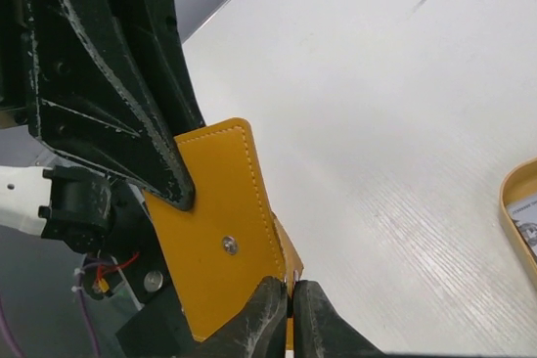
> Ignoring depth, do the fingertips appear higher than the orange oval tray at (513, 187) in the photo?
No.
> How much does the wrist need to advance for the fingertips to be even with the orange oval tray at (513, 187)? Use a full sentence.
The approach depth from the fingertips to the orange oval tray at (513, 187) is about 8.6 in.
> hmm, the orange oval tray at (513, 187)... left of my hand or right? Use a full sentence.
Relative to my fingers, the orange oval tray at (513, 187) is on my right.
